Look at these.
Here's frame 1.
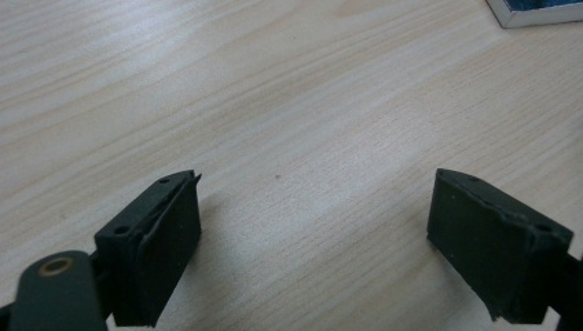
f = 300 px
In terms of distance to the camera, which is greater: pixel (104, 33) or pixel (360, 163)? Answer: pixel (104, 33)
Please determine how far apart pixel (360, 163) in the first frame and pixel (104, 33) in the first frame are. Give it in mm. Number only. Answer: 134
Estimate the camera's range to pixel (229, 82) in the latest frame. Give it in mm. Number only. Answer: 129
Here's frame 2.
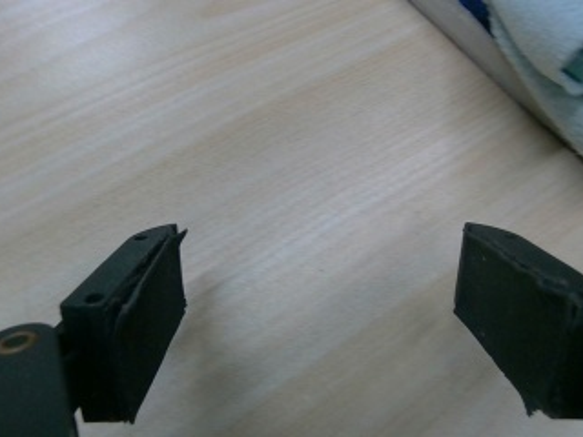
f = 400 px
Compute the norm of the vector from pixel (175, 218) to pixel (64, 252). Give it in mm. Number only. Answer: 34
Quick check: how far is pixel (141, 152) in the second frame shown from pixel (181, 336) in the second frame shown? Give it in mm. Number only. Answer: 63
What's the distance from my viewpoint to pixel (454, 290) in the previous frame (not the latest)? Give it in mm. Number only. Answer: 96
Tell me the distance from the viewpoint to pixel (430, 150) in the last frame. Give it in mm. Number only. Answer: 136
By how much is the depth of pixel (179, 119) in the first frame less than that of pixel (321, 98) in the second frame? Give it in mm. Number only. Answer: 22
